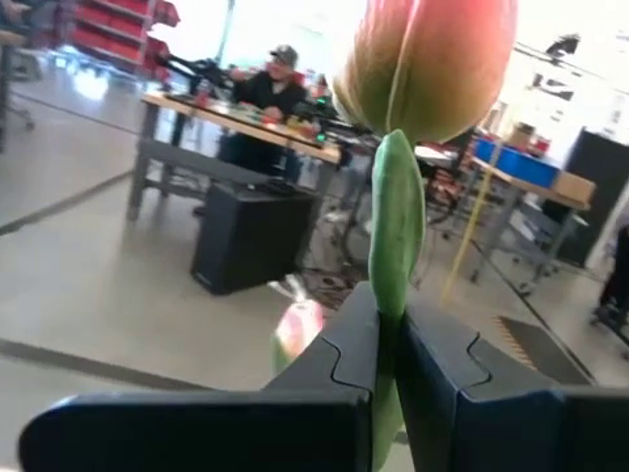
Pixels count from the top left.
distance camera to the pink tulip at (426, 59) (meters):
0.09
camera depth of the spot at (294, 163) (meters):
2.92
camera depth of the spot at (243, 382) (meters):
1.78
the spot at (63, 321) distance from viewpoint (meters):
1.81
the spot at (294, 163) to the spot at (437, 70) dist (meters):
2.87
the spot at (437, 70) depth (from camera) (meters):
0.09
